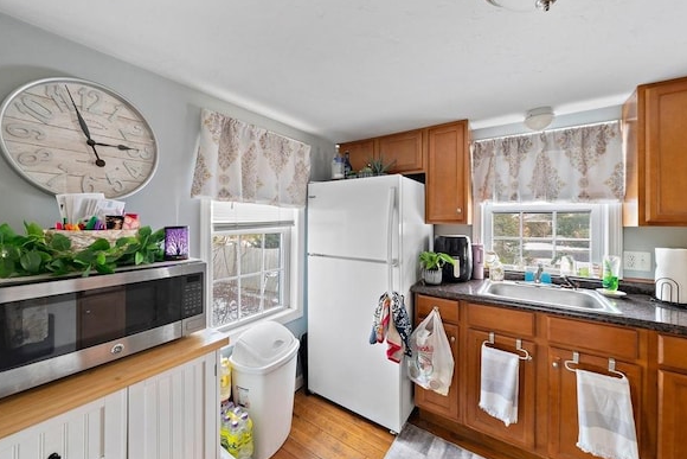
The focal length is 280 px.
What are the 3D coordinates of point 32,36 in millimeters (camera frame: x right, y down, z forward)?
(-1254, -778, 1066)

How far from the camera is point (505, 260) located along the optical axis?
2.38m

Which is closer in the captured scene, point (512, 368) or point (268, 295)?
point (512, 368)

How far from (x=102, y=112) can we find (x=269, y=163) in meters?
0.97

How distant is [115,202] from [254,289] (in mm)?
1263

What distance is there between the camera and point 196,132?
163 centimetres

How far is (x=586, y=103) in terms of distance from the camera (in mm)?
1886

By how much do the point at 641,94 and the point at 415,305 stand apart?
181 cm

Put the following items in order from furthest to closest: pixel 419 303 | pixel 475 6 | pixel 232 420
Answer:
1. pixel 419 303
2. pixel 232 420
3. pixel 475 6

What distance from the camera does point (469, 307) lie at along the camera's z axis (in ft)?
6.25

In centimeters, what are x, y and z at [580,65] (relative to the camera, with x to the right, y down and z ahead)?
(117, -81, 142)

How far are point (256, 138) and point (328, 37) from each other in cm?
94

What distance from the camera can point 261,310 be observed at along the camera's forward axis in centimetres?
224

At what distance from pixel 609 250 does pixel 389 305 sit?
1563 mm

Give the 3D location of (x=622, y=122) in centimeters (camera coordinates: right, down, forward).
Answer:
(181, -70, 190)

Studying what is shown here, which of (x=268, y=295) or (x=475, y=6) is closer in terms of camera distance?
(x=475, y=6)

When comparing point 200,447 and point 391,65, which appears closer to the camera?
point 200,447

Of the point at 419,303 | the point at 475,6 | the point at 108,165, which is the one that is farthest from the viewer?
the point at 419,303

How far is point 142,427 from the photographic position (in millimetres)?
928

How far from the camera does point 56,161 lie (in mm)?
1115

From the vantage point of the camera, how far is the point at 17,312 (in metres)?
0.75

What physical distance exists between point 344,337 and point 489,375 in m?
0.97

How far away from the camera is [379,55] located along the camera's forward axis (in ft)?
4.26
